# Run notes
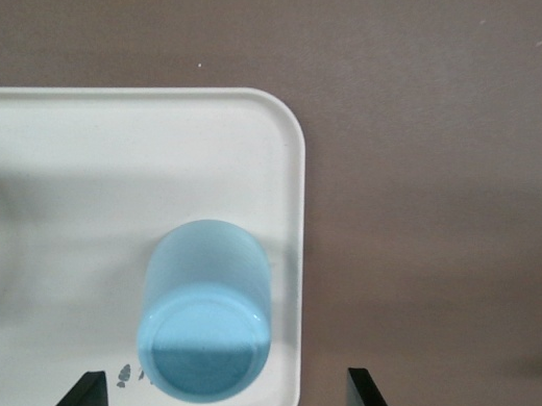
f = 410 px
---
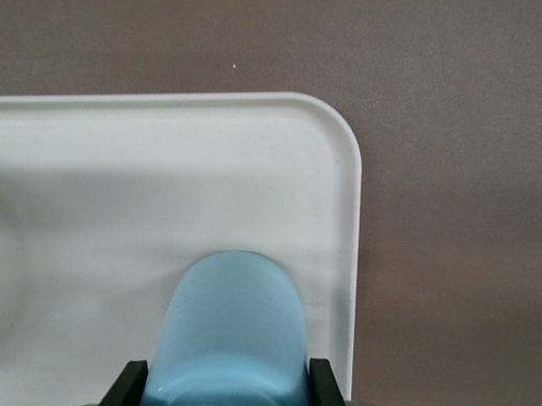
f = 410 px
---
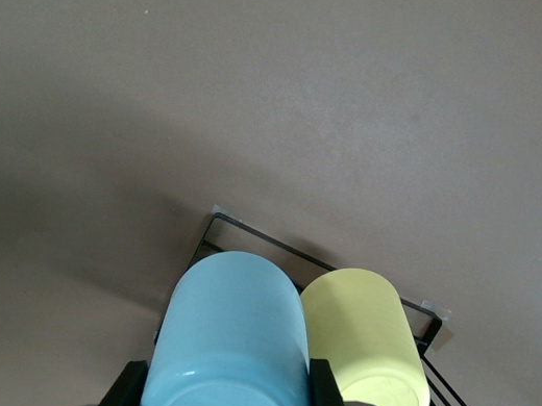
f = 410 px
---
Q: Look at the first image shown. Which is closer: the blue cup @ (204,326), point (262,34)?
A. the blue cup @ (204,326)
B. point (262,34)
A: A
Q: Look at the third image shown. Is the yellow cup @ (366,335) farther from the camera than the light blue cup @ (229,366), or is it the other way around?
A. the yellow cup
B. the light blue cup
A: A
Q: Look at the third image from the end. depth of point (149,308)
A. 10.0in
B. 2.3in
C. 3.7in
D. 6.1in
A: D
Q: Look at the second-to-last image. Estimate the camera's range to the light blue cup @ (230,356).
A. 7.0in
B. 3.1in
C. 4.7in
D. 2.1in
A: C
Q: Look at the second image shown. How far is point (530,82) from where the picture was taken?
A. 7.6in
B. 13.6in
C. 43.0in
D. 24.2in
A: A
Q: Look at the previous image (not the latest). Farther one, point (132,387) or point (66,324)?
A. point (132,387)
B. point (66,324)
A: B
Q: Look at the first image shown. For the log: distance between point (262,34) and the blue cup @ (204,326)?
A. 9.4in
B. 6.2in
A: B
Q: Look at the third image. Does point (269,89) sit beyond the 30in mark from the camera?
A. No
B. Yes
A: A
